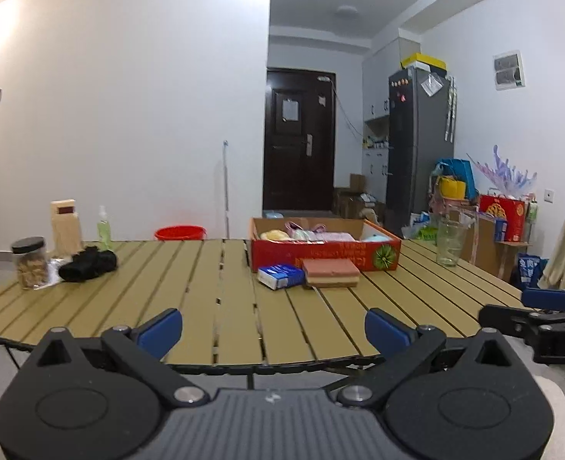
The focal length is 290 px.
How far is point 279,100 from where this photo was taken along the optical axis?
3.951 m

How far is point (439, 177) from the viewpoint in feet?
7.745

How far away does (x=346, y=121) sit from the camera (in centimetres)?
413.0

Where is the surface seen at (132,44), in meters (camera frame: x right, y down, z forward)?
(-1.049, -1.331, 1.516)

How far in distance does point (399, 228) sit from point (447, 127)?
118.7 cm

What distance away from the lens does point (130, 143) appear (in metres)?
1.698

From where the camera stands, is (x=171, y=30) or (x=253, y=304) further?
(x=171, y=30)

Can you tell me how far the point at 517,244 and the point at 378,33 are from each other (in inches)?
134.39

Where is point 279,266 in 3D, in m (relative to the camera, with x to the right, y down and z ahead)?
(-0.007, 0.070, 0.556)

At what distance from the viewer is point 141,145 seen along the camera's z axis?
1.714 m

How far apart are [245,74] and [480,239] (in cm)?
188.8

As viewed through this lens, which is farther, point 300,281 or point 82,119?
point 82,119

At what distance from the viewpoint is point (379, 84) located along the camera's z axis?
348.3cm

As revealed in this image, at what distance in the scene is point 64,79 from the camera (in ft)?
4.840

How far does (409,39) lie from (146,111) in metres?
3.151

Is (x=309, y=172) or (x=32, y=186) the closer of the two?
(x=32, y=186)

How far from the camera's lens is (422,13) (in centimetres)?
221.0

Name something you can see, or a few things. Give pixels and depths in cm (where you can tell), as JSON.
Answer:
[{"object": "red basin", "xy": [180, 232]}, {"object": "slatted table", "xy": [200, 289], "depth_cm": 49.4}]
